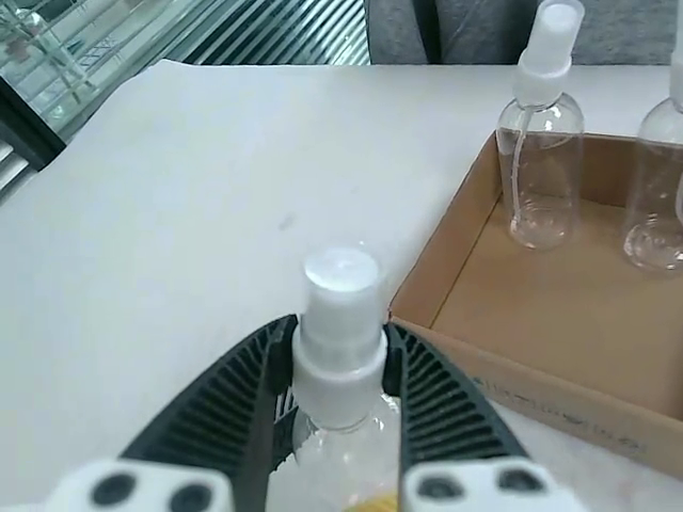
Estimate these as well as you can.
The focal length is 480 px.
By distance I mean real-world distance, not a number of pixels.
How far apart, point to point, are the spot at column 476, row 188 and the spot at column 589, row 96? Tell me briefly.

roughly 141 millimetres

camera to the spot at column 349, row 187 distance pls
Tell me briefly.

Roughly 386 millimetres.

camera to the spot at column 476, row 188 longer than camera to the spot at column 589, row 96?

No

